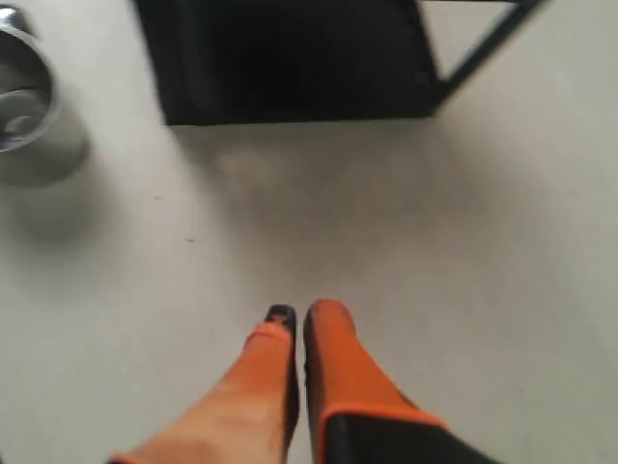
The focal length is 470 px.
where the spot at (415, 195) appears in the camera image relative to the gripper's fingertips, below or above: Above.
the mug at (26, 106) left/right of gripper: Left.
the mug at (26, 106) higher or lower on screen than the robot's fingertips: Higher.
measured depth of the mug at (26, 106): 34.2 centimetres.
